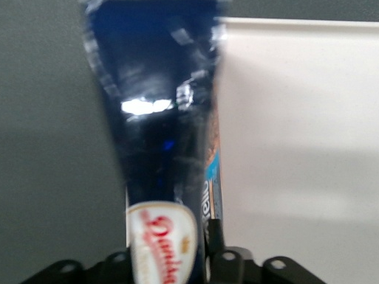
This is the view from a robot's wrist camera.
[request] what is distance between the tray located at (330, 142) and the cookie box located at (161, 142)
[reply] 165 millimeters.
[request] What distance separates the cookie box located at (161, 142) from the camera?
[reply] 84 millimeters.
[request] Compute the norm of the vector from the spot at pixel (270, 84) to the spot at pixel (367, 147).
[reply] 85 millimeters.
[request] Estimate the camera's range to the tray located at (330, 142).
[reply] 205 millimeters.
[request] Tell me how far into the scene the spot at pixel (367, 147) sits, measured from the camera.
[reply] 204 millimeters.
